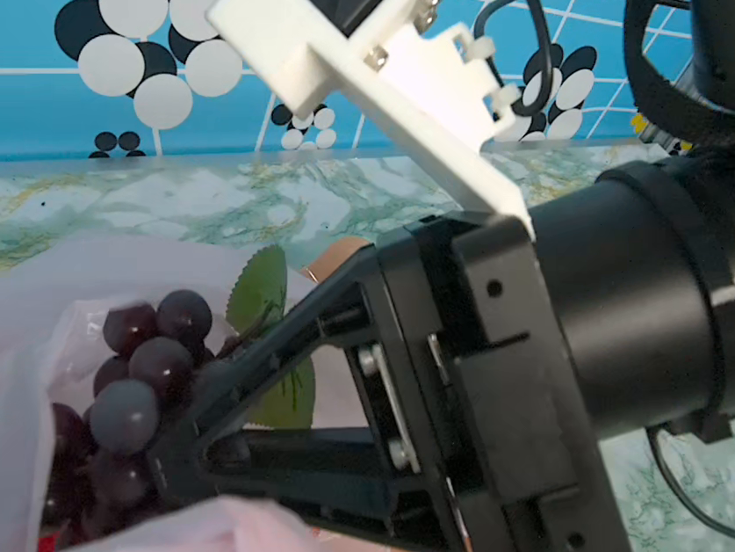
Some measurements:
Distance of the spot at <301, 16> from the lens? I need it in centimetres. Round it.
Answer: around 14 cm
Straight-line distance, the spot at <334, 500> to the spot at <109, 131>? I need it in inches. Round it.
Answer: around 19 in
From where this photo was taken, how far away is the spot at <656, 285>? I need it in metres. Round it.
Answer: around 0.13 m
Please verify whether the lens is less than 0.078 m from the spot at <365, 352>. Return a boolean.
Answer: false
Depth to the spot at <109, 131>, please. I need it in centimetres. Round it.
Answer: around 53 cm
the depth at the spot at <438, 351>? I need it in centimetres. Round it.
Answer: around 13 cm
